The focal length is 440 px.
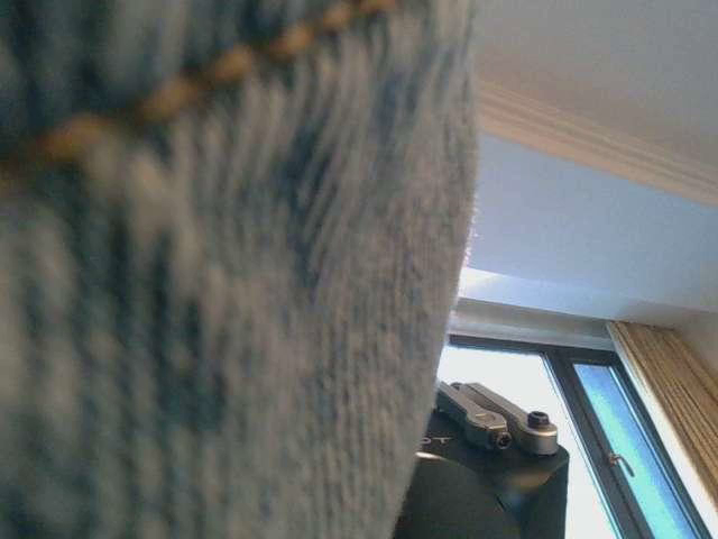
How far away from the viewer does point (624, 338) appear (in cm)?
242.5

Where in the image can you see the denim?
[223, 281]

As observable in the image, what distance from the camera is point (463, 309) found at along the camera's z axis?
219.1 cm
